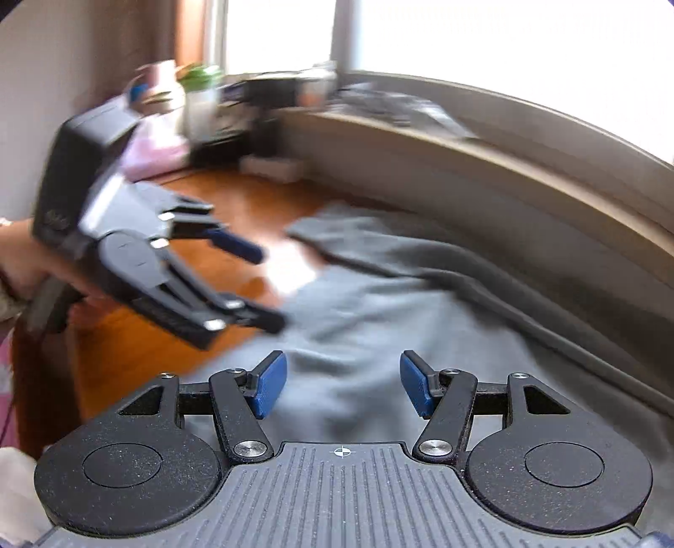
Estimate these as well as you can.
farther from camera: pixel column 388, row 128 than pixel column 584, row 389? (yes/no) Answer: Yes
How far is pixel column 300, row 304 from me, looking through this camera? Answer: 10.2in
How far is pixel column 264, row 488 from where the picture was taken? Answer: 1.8in
From where this photo was taken, how far away is pixel column 468, row 58? Answer: 15.0in
From this vantage point, how far off is pixel column 415, row 243? Answer: 12.0in
depth from camera for pixel column 324, row 270 Answer: 11.9in
how far between pixel column 300, row 304 and pixel column 584, row 389 Answer: 9.5in
